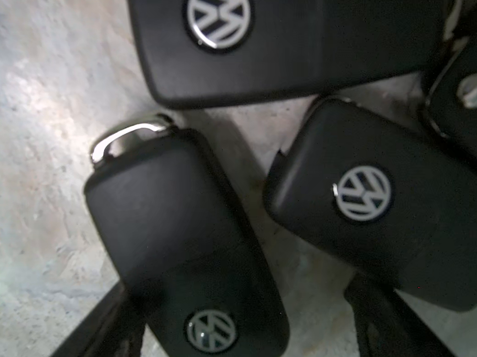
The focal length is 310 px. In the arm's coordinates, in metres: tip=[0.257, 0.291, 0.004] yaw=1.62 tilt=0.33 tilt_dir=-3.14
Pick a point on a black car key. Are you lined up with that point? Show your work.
Black car key: pixel (185, 258)
Where the gripper would land: (239, 334)
Offset right in the picture ≈ -0.014 m
Offset up in the picture ≈ 0.030 m
Picture right, in the arm's axes = (cos(yaw), sin(yaw)) = (cos(1.62), sin(1.62)) = (-0.049, 0.999)
Picture up, in the arm's axes = (-sin(yaw), cos(yaw)) = (-0.999, -0.049)
Move = offset right * picture right + offset up * picture up = -0.014 * (-0.049, 0.999) + 0.030 * (-0.999, -0.049) = (-0.029, -0.015) m
Goal = tip + move = (0.257, 0.291) + (-0.029, -0.015) = (0.228, 0.276) m
Length of the move = sqrt((-0.029)^2 + (-0.015)^2) = 0.033 m
Lined up (within 0.02 m)? 0.033 >= 0.02, so no
